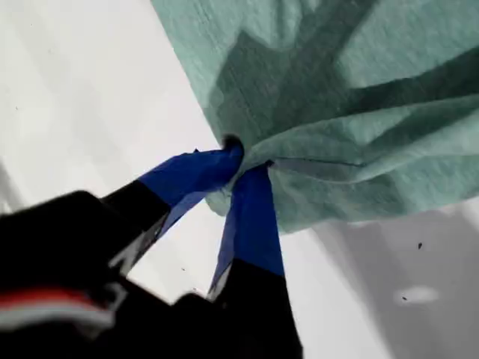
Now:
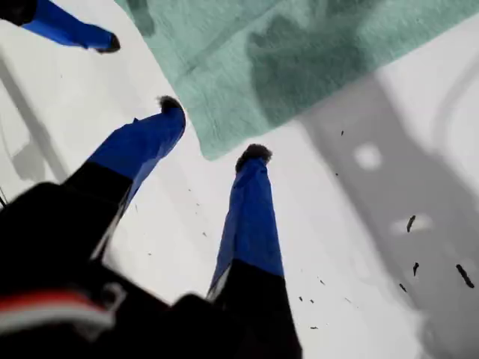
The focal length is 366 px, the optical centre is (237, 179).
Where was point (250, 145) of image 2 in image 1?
hidden
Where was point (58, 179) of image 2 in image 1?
hidden
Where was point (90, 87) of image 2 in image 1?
[55, 134]
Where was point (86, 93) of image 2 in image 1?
[51, 141]
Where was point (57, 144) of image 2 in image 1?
[23, 190]
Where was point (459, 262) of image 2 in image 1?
out of view
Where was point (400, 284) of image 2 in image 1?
out of view
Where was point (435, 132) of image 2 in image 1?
out of view
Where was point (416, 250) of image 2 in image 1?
out of view
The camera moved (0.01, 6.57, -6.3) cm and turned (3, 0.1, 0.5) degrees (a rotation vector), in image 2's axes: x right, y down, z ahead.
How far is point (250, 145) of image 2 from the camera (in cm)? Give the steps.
Same point in image 1: hidden, so can't triangulate
Depth by eye ≈ 26.4 cm
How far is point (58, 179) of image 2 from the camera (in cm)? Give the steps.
Same point in image 1: hidden, so can't triangulate
Depth by eye ≈ 41.9 cm
